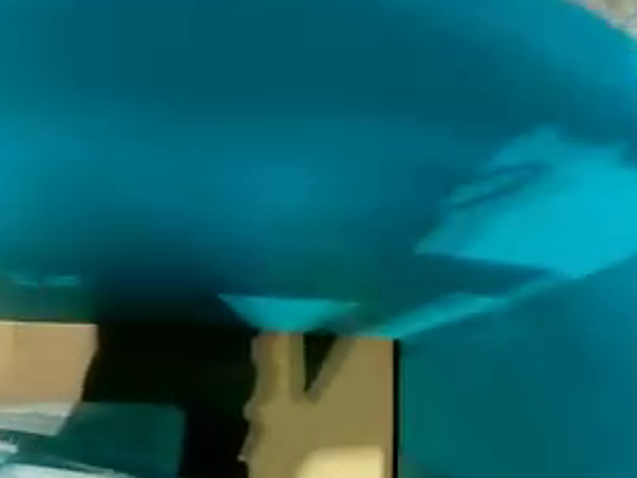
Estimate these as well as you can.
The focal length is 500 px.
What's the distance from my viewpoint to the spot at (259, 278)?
~104 mm
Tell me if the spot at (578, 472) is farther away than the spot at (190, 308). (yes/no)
no
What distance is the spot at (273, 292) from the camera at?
~113 mm
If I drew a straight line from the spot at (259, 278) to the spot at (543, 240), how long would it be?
~57 mm
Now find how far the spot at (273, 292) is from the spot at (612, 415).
~77 mm
